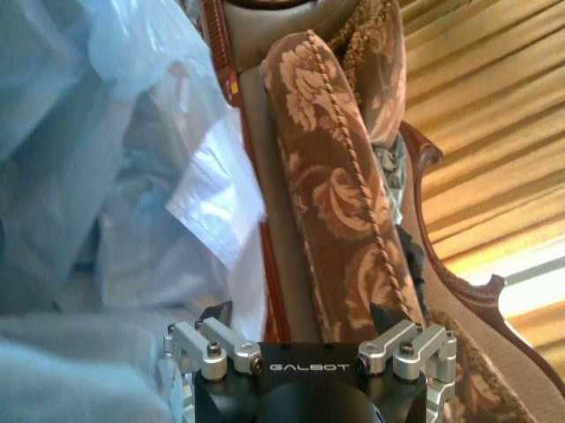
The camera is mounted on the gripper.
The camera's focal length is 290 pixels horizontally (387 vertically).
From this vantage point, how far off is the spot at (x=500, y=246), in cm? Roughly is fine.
189

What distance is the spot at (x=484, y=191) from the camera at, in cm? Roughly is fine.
197

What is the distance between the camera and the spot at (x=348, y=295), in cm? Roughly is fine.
62

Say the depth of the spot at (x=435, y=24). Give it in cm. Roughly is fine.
221

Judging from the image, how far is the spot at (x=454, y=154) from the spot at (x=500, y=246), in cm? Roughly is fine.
56

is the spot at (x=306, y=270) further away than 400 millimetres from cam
yep

